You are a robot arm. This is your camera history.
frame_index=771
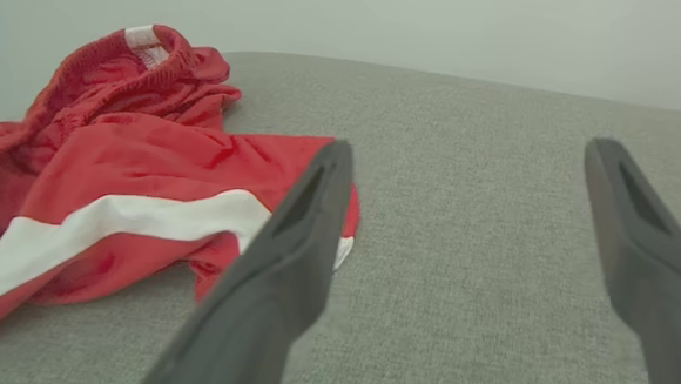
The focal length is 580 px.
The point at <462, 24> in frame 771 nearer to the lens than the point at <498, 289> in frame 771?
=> no
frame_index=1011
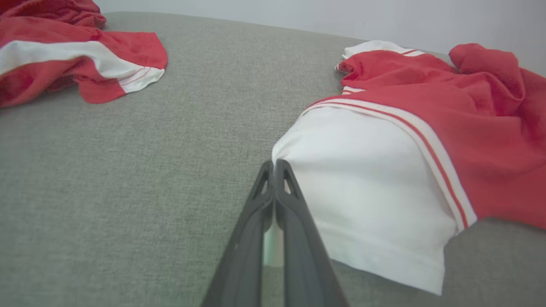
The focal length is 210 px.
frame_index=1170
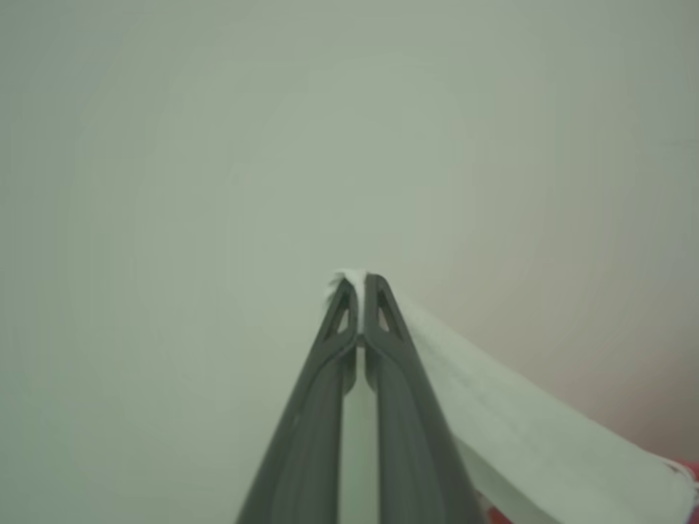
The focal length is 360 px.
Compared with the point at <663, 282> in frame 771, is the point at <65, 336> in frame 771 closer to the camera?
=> no
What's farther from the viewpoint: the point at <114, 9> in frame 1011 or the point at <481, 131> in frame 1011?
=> the point at <114, 9> in frame 1011
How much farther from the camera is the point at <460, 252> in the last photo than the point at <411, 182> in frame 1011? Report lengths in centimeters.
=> 15.0 cm
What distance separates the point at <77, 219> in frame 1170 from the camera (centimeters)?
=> 21.6 cm
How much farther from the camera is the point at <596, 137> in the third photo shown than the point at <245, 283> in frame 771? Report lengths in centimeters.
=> 27.0 cm
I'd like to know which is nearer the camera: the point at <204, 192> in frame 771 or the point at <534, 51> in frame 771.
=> the point at <204, 192> in frame 771
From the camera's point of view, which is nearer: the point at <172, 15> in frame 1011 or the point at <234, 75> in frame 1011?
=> the point at <234, 75> in frame 1011
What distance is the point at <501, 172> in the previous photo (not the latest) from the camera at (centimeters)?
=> 14.5 cm
